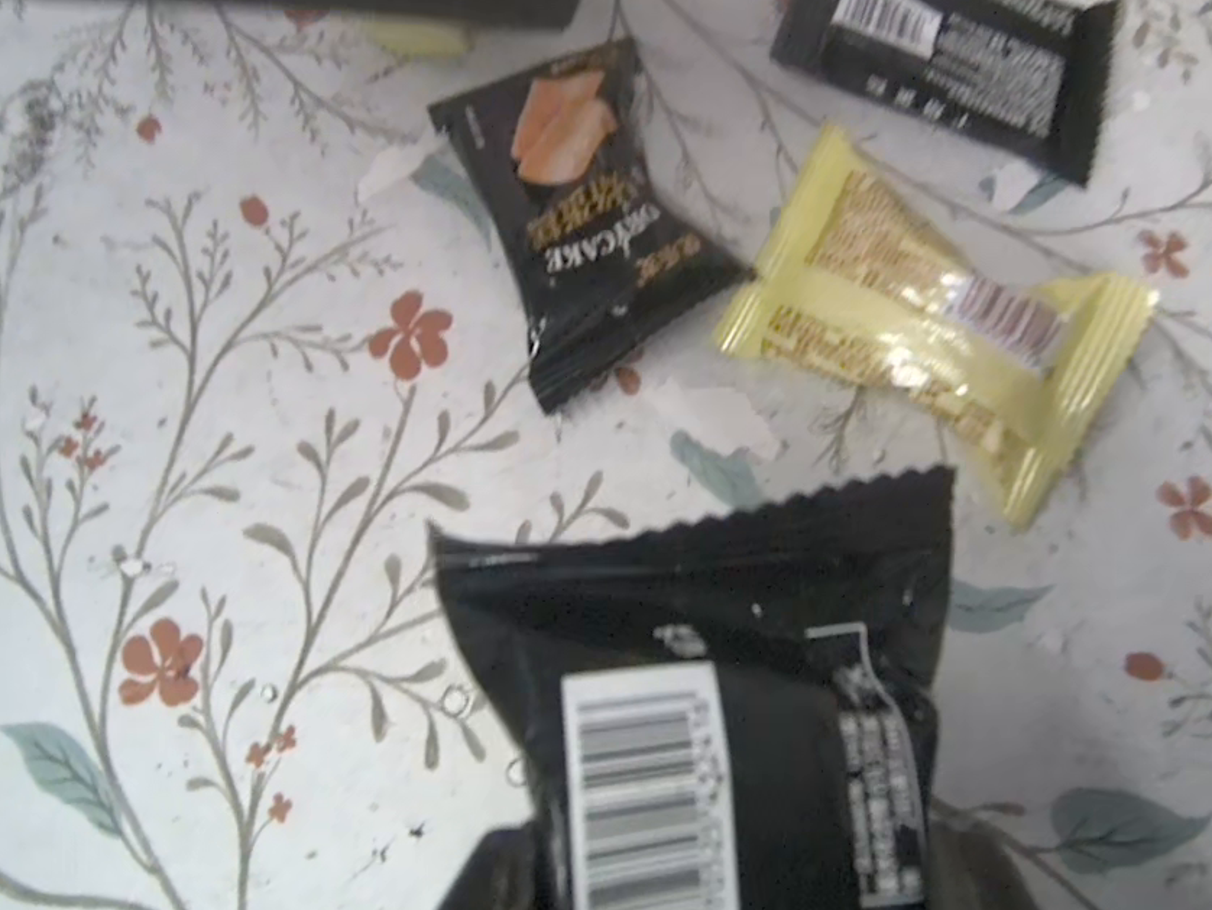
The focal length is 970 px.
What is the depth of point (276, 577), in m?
0.198
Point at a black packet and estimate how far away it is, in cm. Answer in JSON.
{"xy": [906, 28], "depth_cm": 25.0}
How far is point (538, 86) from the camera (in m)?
0.236
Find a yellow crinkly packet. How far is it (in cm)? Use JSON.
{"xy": [867, 300], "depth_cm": 20.6}
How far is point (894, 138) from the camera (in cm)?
25.8
